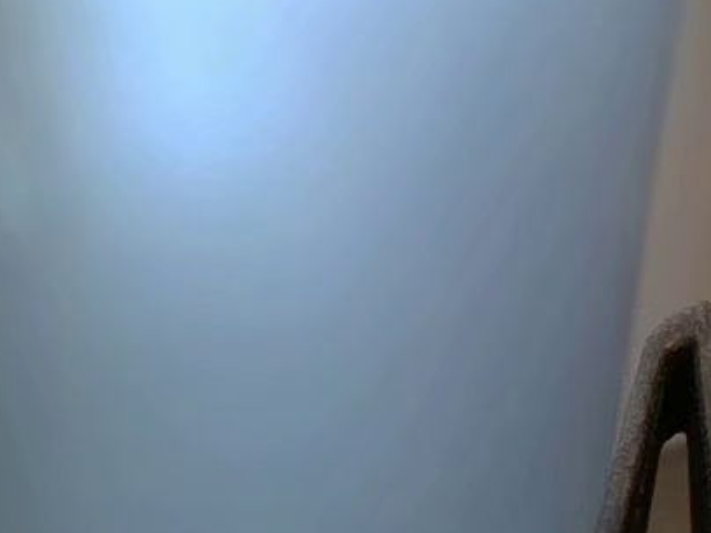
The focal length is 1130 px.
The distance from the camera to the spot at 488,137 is 752 mm.
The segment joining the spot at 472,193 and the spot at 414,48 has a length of 115 mm.
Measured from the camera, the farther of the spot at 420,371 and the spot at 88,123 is the spot at 420,371.
